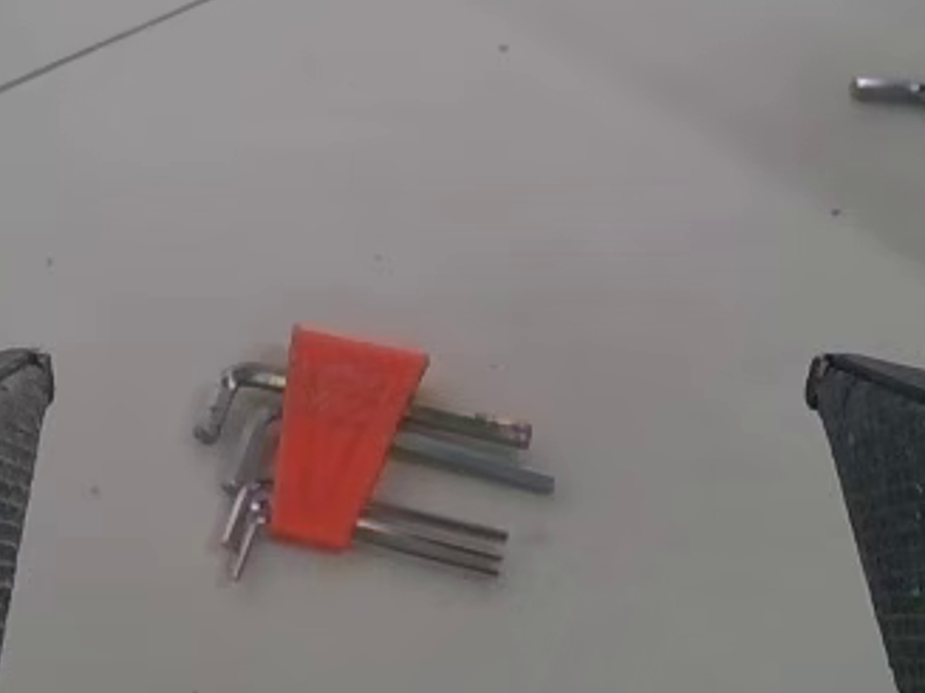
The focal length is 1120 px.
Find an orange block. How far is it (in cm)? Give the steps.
Location: (349, 388)
Opposite edges: (319, 548), (361, 343)
Span in pixels = √((361 - 319)² + (548 - 343)²) = 209 px
Real span ≈ 4.1 cm
Distance from the camera = focal length · real span / span in pixels = 1120 · 4.1 / 209 = 22.0 cm
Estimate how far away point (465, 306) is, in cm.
25.0
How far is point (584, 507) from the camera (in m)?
0.214
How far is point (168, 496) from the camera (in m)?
0.207
